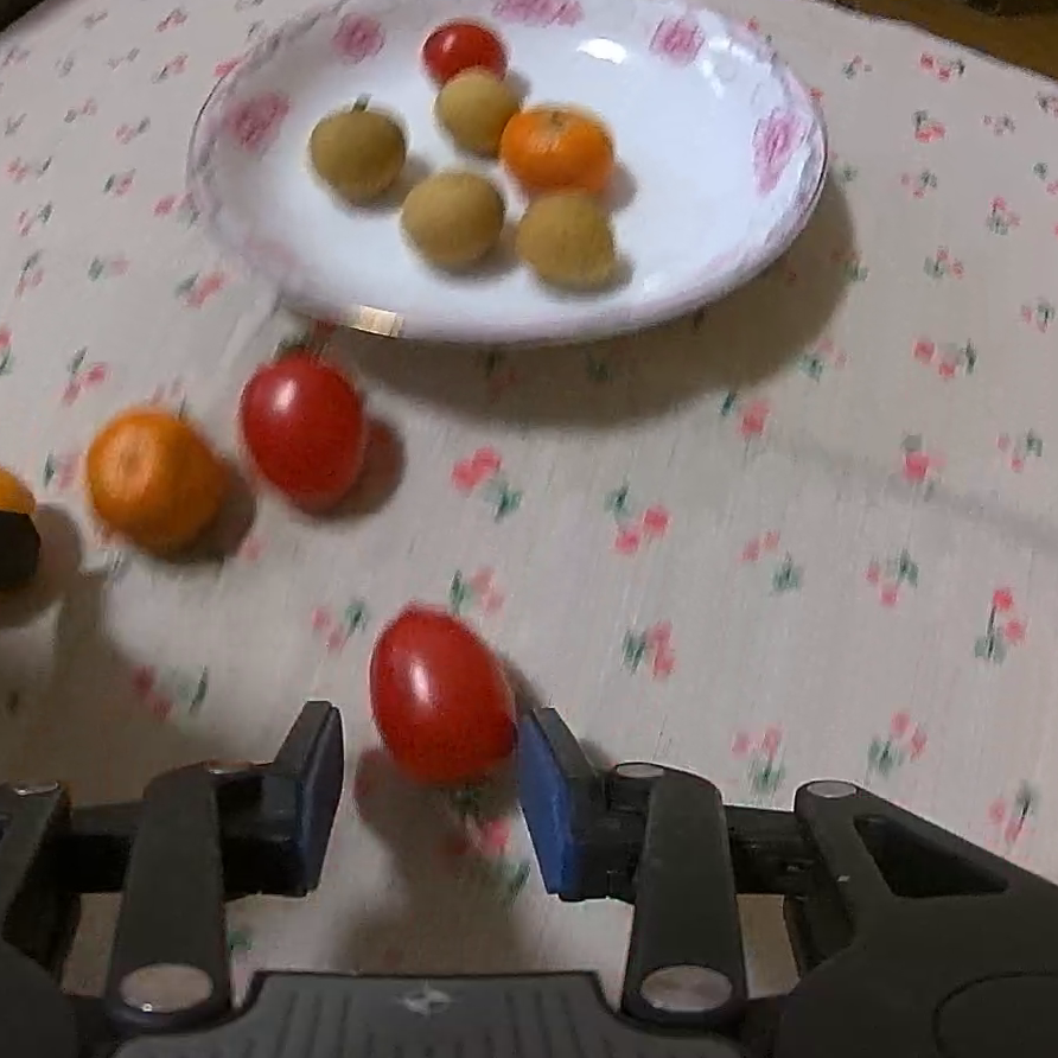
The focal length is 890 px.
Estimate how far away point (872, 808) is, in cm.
8.3
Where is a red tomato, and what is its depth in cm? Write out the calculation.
Position in the image: (439, 690)
Edges: (410, 606), (468, 782)
Span in pixels = √((468 - 410)² + (782 - 606)²) = 185 px
Physical span ≈ 3.2 cm
Depth = focal length × physical span / span in pixels = 890 × 3.2 / 185 = 15.4 cm
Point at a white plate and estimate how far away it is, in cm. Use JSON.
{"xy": [715, 128], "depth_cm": 25.1}
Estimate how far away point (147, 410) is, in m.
0.204
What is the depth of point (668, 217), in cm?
24.1
